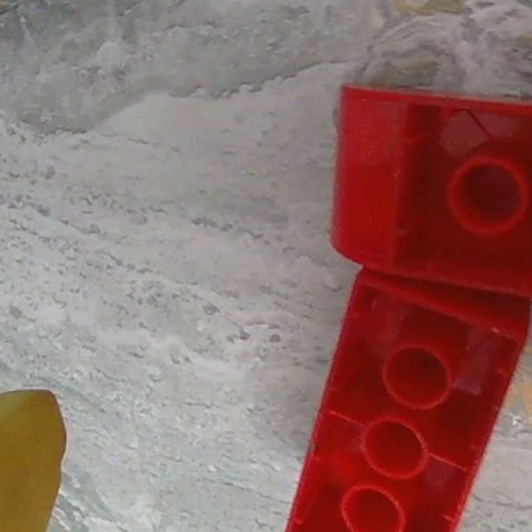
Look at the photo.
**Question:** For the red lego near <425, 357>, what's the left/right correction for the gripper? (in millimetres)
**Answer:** right by 15 mm

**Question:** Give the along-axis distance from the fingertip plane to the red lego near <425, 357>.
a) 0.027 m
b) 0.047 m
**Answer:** a

